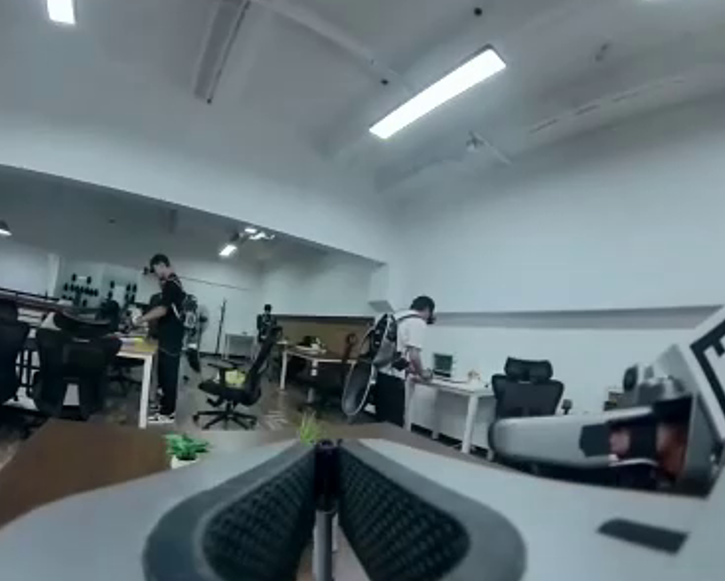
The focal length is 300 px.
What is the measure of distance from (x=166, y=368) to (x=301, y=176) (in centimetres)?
258.9

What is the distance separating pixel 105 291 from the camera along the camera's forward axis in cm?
380.9

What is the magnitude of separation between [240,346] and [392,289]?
115.51 inches

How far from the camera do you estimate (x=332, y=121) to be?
10.249ft

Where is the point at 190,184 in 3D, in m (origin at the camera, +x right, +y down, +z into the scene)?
(-1.689, -1.068, 2.543)

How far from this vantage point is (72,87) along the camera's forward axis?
5.607 feet

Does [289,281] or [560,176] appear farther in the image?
[289,281]

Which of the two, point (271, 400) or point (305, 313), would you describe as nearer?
point (271, 400)

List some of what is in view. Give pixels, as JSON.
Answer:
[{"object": "slim dark pen", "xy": [322, 534]}]

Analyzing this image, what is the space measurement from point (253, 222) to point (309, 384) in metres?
2.35

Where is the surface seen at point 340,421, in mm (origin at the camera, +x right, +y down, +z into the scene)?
(-239, 1613, 3454)

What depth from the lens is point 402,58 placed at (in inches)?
87.90

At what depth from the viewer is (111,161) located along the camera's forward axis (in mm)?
2049

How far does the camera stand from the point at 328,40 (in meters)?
2.07

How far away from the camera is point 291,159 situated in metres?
3.27

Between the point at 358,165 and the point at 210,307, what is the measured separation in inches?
135.27

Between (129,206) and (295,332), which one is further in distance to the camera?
(295,332)

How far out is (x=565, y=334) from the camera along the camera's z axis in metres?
2.46
